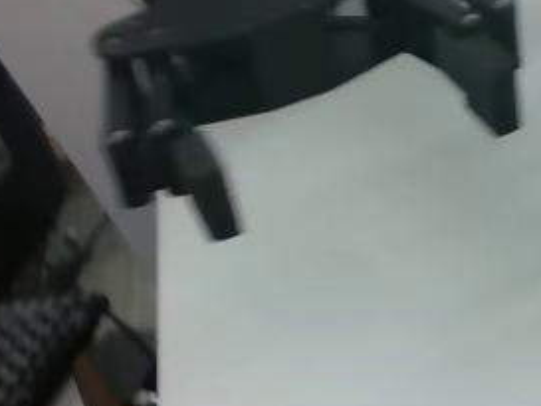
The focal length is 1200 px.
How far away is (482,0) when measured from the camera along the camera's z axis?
318 millimetres

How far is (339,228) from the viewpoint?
2.124 feet

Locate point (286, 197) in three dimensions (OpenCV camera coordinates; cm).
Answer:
(0.9, -0.3, 69.9)

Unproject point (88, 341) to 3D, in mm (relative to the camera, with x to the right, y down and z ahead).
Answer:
(-150, 116, 1024)

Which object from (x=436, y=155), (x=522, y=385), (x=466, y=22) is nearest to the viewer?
(x=466, y=22)

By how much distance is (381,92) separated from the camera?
742mm

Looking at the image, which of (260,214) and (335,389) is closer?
(335,389)

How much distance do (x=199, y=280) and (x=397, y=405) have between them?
18.7cm

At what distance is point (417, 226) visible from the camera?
0.615 metres

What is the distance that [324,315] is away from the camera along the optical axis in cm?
59.5

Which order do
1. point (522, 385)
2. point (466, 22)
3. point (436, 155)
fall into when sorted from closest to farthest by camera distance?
1. point (466, 22)
2. point (522, 385)
3. point (436, 155)

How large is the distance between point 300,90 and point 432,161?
332 millimetres

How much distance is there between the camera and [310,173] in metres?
0.708

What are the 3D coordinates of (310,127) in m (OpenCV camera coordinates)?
(0.024, -0.047, 0.750)

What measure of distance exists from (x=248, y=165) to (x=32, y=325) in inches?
14.31

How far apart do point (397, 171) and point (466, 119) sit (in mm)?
50

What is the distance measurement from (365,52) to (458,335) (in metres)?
0.228

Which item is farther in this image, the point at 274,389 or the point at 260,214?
the point at 260,214

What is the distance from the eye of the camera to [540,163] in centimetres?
60.8

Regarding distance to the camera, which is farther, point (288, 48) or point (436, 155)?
point (436, 155)

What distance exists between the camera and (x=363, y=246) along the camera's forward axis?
2.053 feet

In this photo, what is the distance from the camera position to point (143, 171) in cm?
31.4

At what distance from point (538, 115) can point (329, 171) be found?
0.128m
